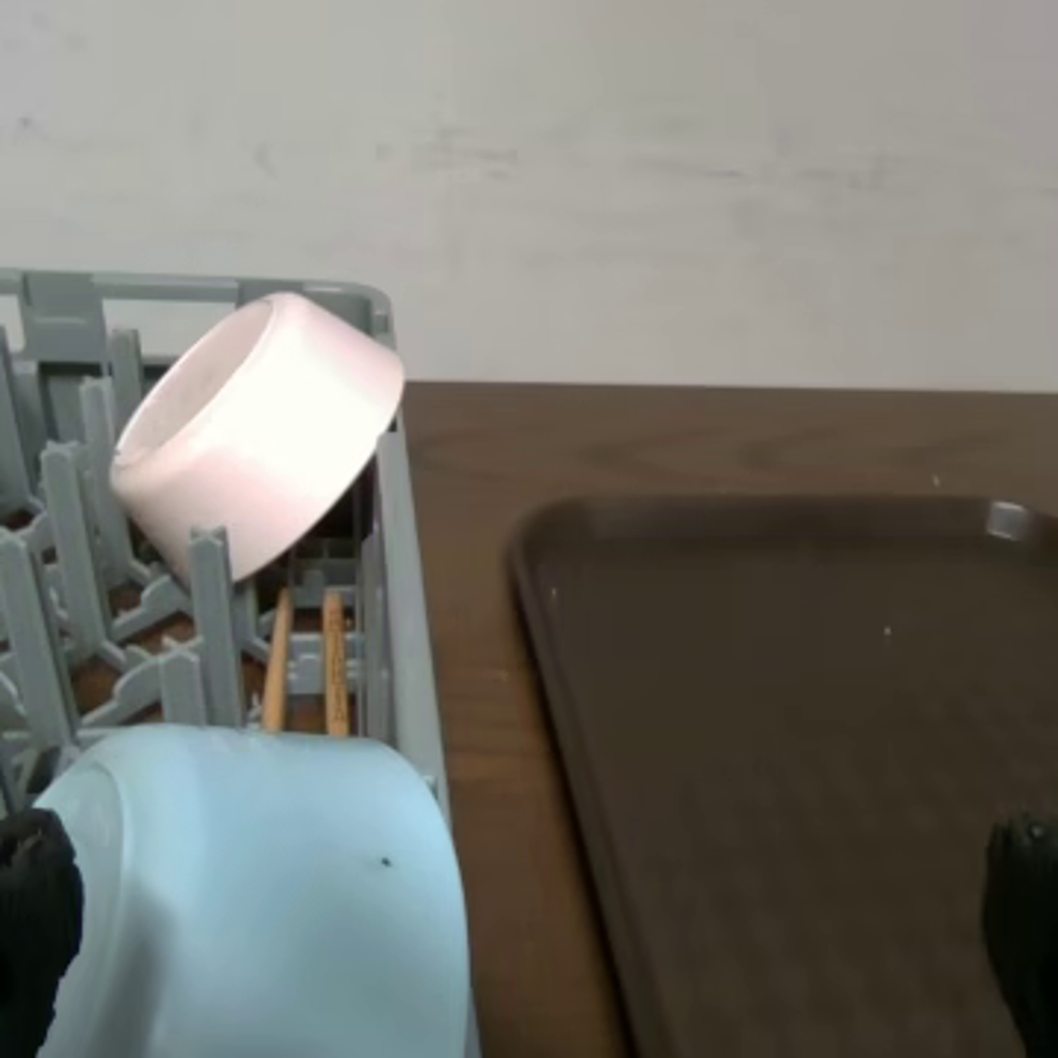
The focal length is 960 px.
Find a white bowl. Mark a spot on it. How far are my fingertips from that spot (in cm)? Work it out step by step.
Where the fingertips would meet: at (516, 869), depth ~ 9.5 cm
White bowl: at (260, 424), depth ~ 31.3 cm
Forward = object depth - fingertip depth = 31.3 - 9.5 = 21.8 cm
Right of the fingertips ~ -8.6 cm
Down from the fingertips ~ -6.9 cm
Total distance = sqrt(forward**2 + right**2 + down**2) = sqrt(21.8**2 + (-8.6)**2 + (-6.9)**2) = 24.4 cm
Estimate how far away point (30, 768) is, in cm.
29.0
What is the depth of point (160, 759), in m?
0.160
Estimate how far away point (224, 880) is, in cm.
14.5
